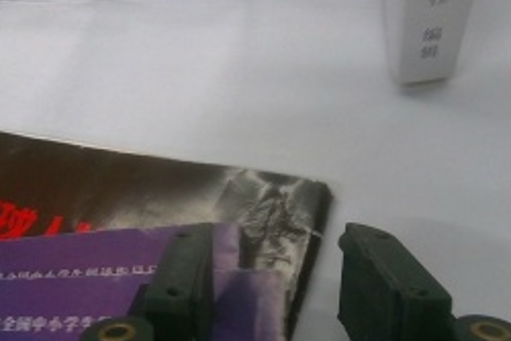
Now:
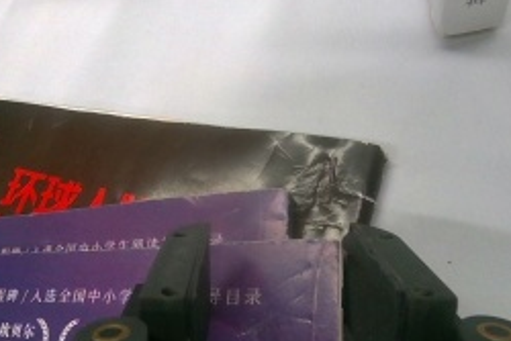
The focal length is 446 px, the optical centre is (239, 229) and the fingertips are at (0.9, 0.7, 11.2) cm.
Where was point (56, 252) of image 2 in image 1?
[5, 279]
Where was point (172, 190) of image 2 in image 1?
[128, 221]
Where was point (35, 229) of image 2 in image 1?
out of view
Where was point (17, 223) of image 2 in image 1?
out of view
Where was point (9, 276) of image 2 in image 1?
out of view
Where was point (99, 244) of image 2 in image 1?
[52, 272]
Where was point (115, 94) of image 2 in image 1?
[73, 124]
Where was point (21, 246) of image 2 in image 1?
out of view
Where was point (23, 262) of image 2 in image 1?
out of view
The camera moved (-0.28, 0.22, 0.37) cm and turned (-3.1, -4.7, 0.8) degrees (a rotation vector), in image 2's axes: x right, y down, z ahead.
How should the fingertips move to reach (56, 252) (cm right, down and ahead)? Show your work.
Same point in image 1: (5, 279)
Lens distortion: small
With the camera's turn undone = (5, 279) rotated by (3.1, 4.7, -0.8) degrees = (51, 256)
Disparity in x = 51 - 56 = -5 px, too small to triangulate
Depth by eye ~ 13.4 cm
Right of the camera = (x - centre x) * depth / focal length = (56 - 239) * 13.4 / 446 = -5.5 cm
Down from the camera = (y - centre y) * depth / focal length = (252 - 229) * 13.4 / 446 = 0.7 cm
Offset = (right, down, depth) - fingertips = (-5.5, 0.7, 13.4) - (0.9, 0.7, 11.2) = (-6.4, 0.0, 2.2) cm
Is that point where the fingertips would close? no
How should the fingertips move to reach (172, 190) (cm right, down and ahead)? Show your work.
Same point in image 1: (128, 221)
Lens distortion: small
With the camera's turn undone = (128, 221) rotated by (3.1, 4.7, -0.8) degrees = (166, 198)
Disparity in y = 198 - 190 = 8 px, too small to triangulate
Depth by eye ~ 14.6 cm
Right of the camera = (x - centre x) * depth / focal length = (172 - 239) * 14.6 / 446 = -2.2 cm
Down from the camera = (y - centre y) * depth / focal length = (190 - 229) * 14.6 / 446 = -1.3 cm
Offset = (right, down, depth) - fingertips = (-2.2, -1.3, 14.6) - (0.9, 0.7, 11.2) = (-3.1, -2.0, 3.4) cm
Is that point where the fingertips would close? no
